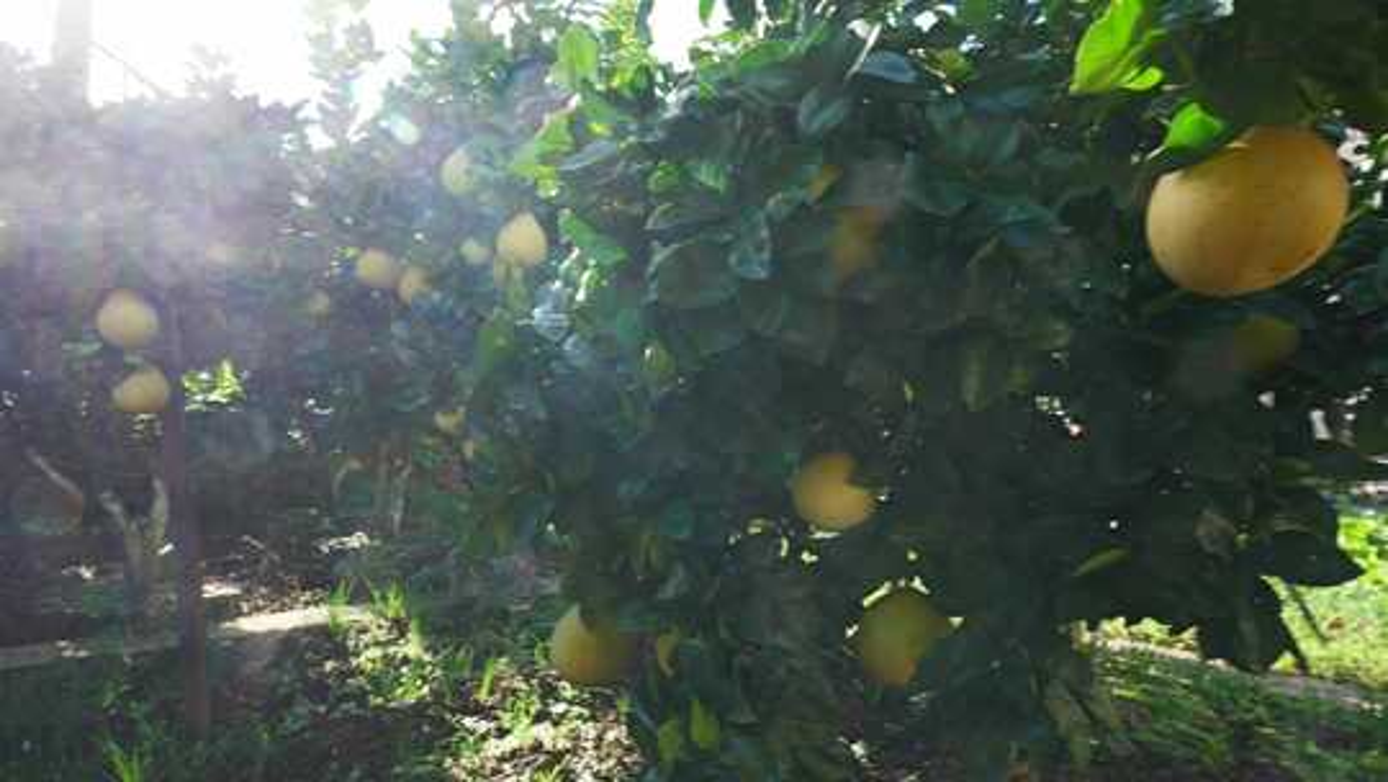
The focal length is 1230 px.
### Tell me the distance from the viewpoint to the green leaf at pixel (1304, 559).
1.228 m.

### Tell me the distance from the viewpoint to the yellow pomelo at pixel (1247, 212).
0.903 m.

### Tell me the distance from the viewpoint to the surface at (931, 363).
1.166 m.

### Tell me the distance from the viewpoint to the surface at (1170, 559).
1.185 m.

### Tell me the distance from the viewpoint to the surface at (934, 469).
1.298 m.

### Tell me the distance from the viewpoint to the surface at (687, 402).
1.237 m.

